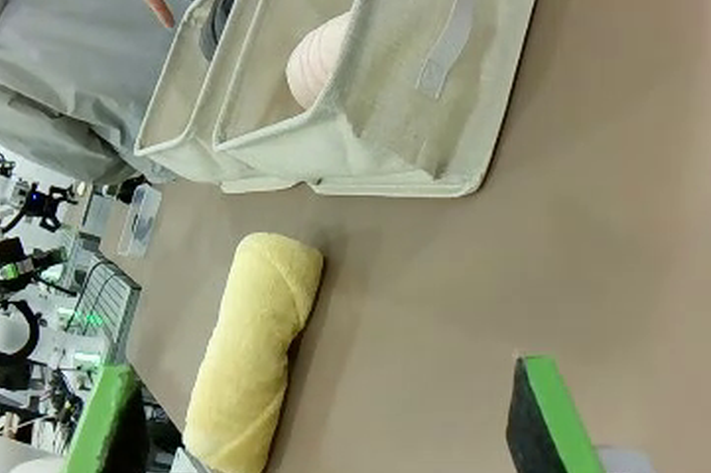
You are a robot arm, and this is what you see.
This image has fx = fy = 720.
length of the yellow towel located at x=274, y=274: 8.4 inches
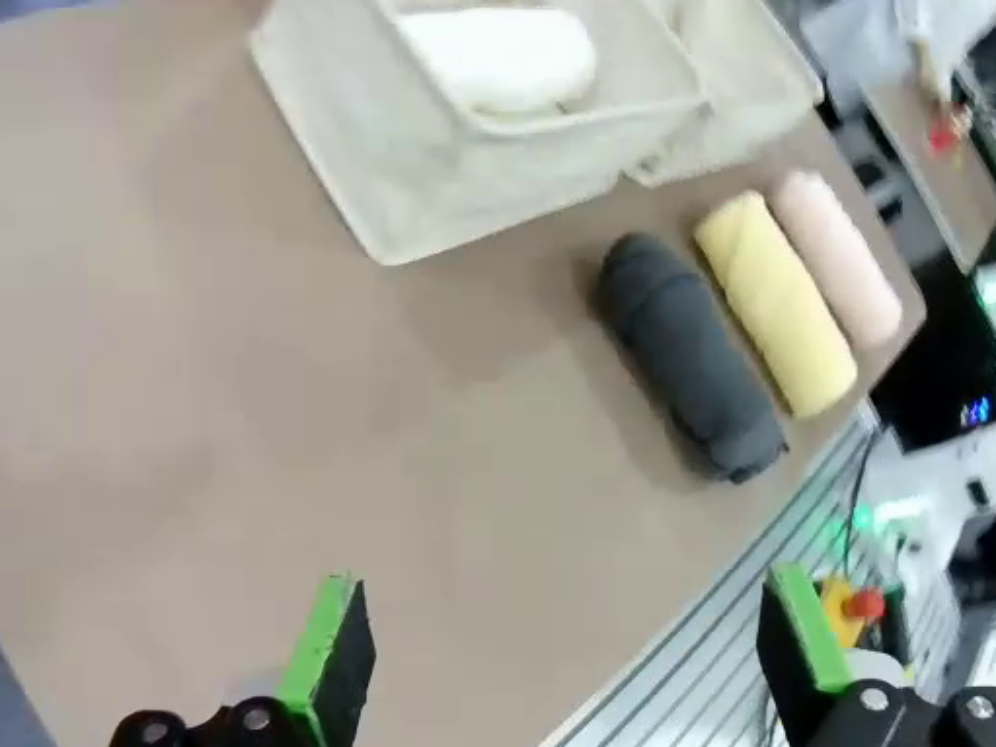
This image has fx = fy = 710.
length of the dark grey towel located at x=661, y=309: 8.2 inches
